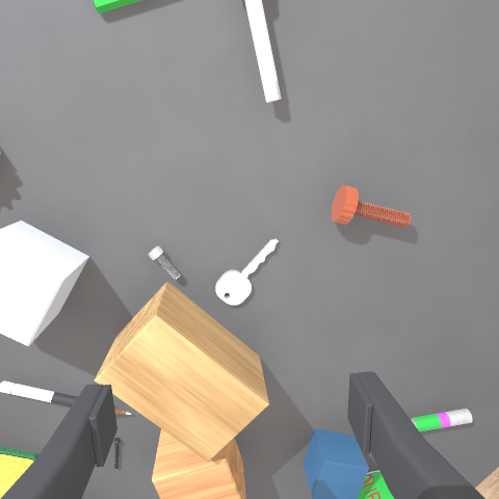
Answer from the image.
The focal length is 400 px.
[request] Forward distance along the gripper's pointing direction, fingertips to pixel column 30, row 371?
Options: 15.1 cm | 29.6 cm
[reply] 15.1 cm
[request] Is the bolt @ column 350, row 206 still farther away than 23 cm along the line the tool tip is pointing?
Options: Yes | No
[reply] No
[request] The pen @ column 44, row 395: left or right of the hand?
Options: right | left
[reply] left
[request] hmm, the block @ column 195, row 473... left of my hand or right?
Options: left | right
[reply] left
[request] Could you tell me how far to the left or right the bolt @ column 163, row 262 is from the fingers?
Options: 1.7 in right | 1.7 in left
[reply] 1.7 in left
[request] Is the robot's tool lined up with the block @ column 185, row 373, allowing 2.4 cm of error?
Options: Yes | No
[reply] No
